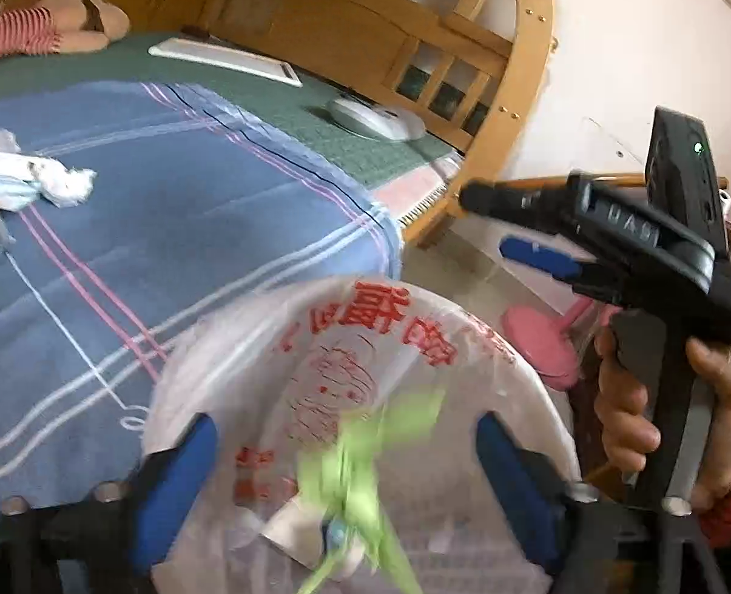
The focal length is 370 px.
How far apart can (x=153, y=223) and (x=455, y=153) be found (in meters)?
1.117

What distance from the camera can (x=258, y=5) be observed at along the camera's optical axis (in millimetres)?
1242

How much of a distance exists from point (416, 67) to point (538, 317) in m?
1.064

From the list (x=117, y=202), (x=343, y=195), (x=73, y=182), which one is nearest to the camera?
(x=73, y=182)

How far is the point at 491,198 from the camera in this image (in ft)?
0.560

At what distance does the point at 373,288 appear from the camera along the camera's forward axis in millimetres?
256

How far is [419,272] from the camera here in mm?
1298

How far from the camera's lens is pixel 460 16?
1006 millimetres

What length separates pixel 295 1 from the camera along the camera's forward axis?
1179mm

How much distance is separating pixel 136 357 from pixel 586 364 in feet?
4.824

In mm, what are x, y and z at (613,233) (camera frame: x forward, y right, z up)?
(125, 100, 27)

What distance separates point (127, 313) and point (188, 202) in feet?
0.550

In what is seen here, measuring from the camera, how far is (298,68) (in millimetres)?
1326

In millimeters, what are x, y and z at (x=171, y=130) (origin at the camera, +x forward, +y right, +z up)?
(449, -276, 246)

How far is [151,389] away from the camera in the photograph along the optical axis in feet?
0.639

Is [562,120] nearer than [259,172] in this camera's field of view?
No

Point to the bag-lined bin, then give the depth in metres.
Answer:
(489, 346), 0.276 metres

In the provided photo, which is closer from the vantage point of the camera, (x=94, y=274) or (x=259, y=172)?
(x=94, y=274)
